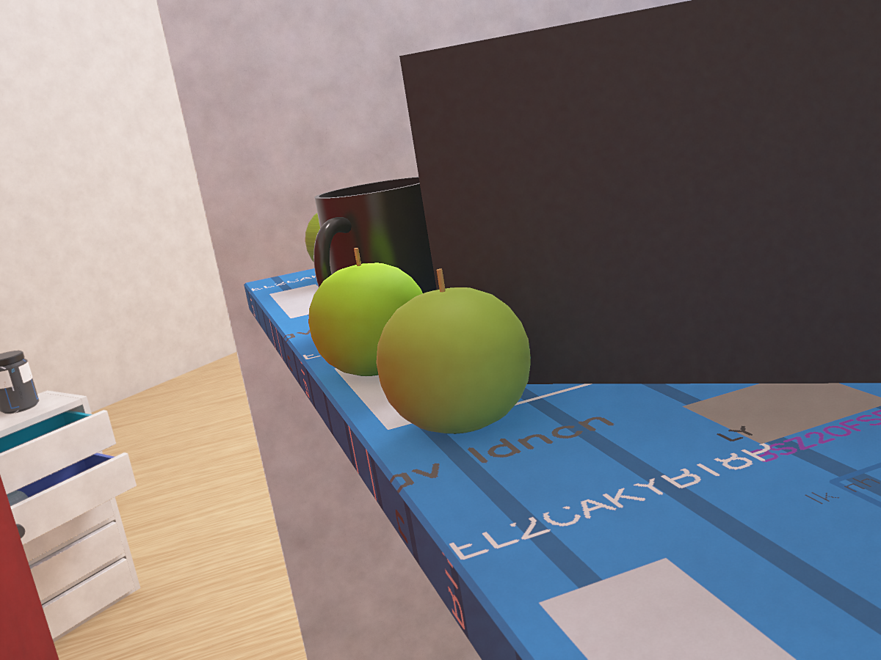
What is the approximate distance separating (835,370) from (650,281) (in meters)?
0.09

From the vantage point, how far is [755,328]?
0.38 meters

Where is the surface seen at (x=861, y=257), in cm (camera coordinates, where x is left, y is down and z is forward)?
(-17.7, -3.0, 35.2)

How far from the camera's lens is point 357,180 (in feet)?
3.62

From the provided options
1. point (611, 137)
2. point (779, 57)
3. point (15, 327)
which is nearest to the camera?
point (779, 57)

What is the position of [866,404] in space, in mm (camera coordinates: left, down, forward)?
(-175, 31, 345)

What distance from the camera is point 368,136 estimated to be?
3.600 ft

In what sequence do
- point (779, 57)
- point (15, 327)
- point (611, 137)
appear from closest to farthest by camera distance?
point (779, 57)
point (611, 137)
point (15, 327)

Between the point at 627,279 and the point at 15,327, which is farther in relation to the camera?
the point at 15,327

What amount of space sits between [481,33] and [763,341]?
848 mm

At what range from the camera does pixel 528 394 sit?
0.42 m

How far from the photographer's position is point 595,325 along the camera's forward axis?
408 mm

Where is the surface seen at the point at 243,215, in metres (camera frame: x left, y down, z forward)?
(0.250, -0.145, 1.065)

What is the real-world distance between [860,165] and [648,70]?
0.10 metres

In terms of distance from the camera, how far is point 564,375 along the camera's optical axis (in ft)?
1.39

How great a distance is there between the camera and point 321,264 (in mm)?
527

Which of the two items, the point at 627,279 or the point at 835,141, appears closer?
the point at 835,141

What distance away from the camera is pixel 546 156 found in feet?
1.29

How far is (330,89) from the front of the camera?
1.07 m

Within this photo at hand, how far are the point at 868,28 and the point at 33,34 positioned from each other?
322.4 cm

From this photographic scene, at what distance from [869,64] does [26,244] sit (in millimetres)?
3110

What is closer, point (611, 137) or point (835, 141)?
point (835, 141)

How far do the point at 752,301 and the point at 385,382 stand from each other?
168 mm
